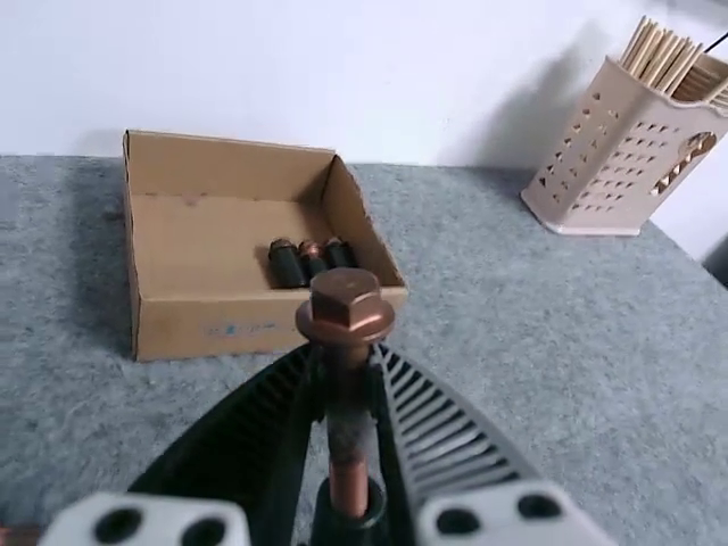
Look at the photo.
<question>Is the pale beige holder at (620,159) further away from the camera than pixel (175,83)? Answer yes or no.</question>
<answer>yes</answer>
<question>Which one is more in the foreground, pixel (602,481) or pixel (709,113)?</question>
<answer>pixel (602,481)</answer>
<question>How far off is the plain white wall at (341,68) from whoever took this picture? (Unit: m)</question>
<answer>0.425</answer>
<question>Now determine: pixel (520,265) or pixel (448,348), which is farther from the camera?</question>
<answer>pixel (520,265)</answer>
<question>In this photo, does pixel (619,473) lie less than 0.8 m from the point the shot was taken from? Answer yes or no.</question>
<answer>yes</answer>
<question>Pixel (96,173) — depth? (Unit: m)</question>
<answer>0.378</answer>
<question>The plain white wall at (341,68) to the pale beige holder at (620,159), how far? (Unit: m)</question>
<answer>0.263</answer>
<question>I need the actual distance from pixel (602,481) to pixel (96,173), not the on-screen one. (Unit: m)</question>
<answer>0.404</answer>
